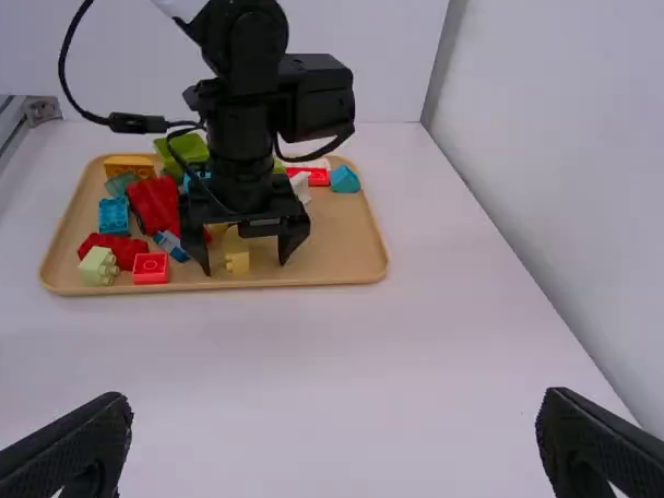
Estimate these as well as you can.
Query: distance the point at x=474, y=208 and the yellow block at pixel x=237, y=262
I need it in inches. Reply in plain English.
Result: approx 14.4 in
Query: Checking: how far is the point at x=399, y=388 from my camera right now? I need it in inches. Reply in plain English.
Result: It's roughly 15.7 in from the lens.
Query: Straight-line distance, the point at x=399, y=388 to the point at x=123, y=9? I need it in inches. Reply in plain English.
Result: approx 24.7 in
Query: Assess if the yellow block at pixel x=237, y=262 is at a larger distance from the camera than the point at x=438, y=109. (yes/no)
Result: no
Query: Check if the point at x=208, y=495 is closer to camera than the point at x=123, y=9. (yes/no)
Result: yes
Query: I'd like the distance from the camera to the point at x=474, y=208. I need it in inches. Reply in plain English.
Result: Maybe 25.1 in.
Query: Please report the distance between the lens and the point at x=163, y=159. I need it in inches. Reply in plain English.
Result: Looks like 22.2 in.
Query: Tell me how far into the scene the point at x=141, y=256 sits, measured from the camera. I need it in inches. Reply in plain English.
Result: 17.7 in from the camera.
